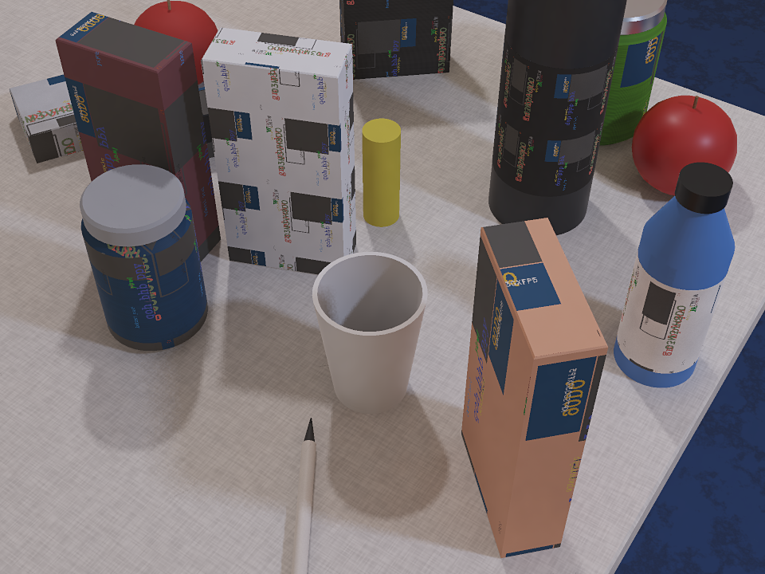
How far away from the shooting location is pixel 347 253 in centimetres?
76.3

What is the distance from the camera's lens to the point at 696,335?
2.184ft

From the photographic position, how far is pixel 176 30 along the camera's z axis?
2.861ft

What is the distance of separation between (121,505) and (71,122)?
34.7cm

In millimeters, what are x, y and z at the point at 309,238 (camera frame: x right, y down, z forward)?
(-51, -34, 744)

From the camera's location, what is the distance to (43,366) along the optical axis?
710 millimetres

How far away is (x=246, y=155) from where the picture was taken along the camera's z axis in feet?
2.299

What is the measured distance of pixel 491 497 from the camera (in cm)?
61.3

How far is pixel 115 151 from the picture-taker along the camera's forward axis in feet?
2.362

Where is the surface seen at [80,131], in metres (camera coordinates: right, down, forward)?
(-0.205, -0.105, 0.723)

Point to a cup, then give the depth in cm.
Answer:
(370, 307), 68.5 cm

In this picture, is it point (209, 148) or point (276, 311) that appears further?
point (209, 148)

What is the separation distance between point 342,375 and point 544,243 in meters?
0.179

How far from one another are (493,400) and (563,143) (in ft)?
0.776

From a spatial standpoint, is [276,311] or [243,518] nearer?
[243,518]

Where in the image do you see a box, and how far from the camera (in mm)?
[140, 108], 677 mm

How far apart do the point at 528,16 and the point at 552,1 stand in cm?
2.0

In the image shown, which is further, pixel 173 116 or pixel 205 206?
pixel 205 206

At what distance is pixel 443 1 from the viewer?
2.918ft
